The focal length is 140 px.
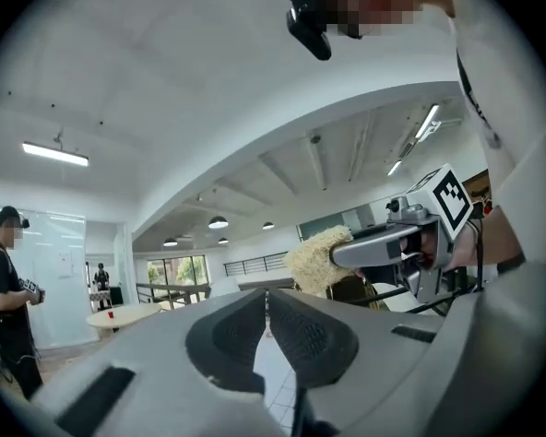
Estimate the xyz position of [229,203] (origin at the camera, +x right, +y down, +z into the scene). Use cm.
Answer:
(-162.9, -57.3, 503.2)

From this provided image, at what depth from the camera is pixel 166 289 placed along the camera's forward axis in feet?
5.364

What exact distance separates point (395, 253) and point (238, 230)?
700.0cm

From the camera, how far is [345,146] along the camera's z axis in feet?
11.601

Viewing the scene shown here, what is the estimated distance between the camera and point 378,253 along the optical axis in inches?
4.89

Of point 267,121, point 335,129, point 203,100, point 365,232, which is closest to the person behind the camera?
point 365,232

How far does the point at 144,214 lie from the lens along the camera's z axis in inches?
81.60

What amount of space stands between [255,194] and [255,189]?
28.5 centimetres

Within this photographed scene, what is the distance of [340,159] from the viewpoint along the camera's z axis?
13.476 ft

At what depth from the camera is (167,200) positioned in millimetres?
1667

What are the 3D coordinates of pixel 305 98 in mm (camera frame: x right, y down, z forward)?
(304, -1084, 1019)

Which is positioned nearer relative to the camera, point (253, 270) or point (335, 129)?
point (335, 129)

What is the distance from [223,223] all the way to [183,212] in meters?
2.374

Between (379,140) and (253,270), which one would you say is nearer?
(379,140)

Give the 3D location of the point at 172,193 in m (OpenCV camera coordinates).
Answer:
(-1.352, -0.351, 1.625)

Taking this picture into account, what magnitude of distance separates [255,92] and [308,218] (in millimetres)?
5362

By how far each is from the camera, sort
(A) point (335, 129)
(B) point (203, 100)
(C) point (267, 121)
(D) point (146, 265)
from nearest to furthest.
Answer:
(C) point (267, 121) < (B) point (203, 100) < (A) point (335, 129) < (D) point (146, 265)

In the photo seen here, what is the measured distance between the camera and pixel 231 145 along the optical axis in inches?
50.14

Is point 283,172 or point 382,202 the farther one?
point 382,202

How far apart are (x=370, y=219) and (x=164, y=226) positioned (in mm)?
8659

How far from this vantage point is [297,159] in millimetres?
3898

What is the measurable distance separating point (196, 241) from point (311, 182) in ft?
17.668

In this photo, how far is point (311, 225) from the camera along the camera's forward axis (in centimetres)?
635.0
